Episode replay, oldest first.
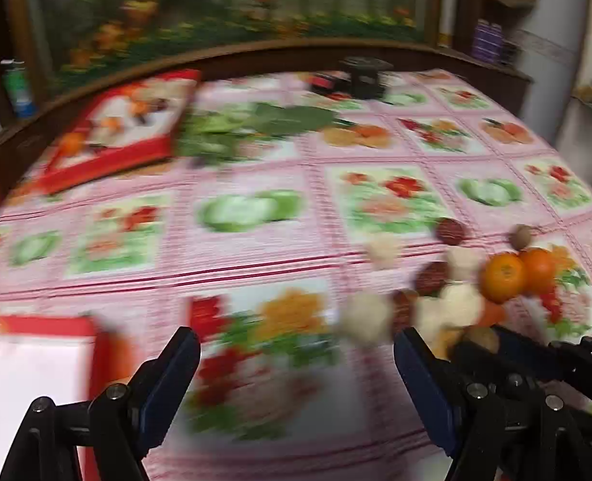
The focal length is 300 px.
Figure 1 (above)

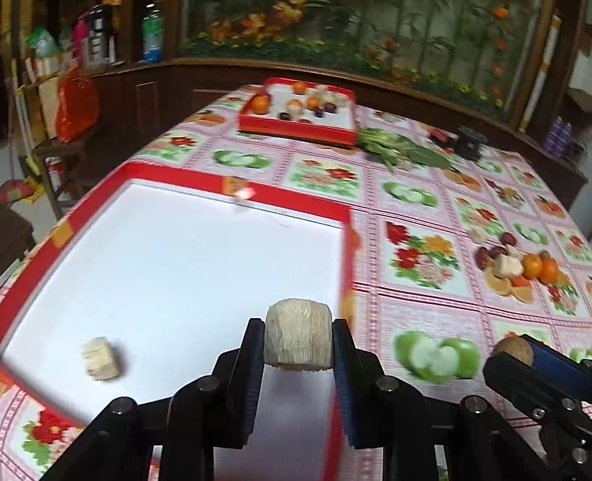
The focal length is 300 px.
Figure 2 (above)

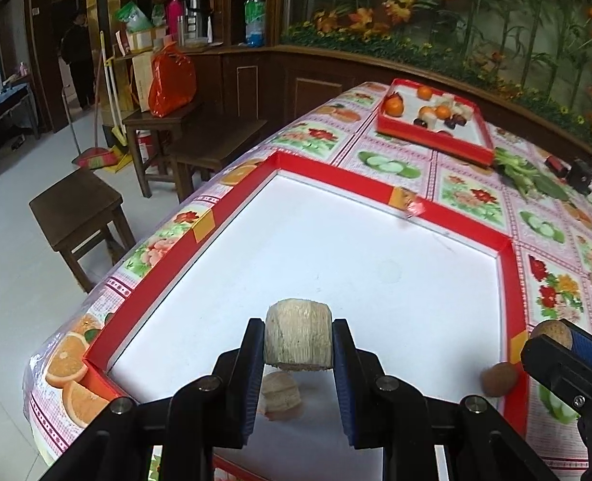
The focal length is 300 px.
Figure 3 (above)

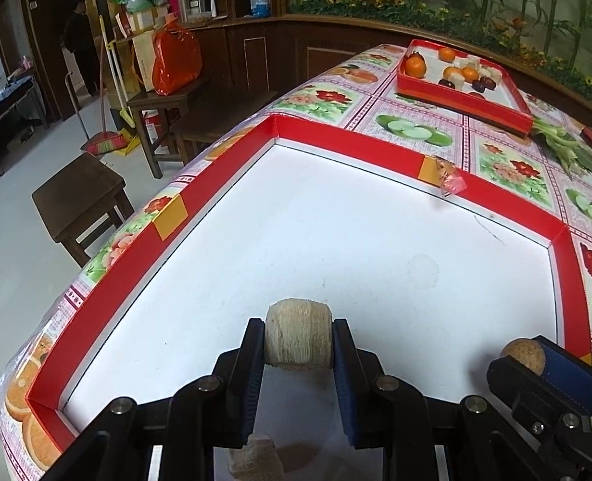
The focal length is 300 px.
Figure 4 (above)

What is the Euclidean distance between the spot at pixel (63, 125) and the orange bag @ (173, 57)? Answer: It comes to 83 inches.
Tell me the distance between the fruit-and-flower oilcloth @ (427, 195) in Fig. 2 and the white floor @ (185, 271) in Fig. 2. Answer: Just about 12 inches.
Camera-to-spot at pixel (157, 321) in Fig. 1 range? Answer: 6 inches or so.
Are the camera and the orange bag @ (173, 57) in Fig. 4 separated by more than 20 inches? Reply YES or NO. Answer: YES.
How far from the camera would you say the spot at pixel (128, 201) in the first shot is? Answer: Around 9 inches.
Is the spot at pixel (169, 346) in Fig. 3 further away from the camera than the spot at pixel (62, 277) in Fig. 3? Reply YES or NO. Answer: NO.
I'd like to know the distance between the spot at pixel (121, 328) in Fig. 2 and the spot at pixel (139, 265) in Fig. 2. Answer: Somewhere around 2 inches.
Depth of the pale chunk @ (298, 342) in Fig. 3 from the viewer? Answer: I'd say 3 inches.
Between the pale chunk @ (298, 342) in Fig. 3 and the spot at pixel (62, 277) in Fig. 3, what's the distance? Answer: Straight line: 51 inches.
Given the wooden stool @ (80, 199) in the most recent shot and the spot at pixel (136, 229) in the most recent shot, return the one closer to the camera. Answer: Closer: the spot at pixel (136, 229) in the most recent shot
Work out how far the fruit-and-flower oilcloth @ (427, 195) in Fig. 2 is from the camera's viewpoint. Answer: I'd say 14 inches.
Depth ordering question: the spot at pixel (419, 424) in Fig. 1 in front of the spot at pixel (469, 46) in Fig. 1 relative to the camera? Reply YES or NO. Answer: YES.
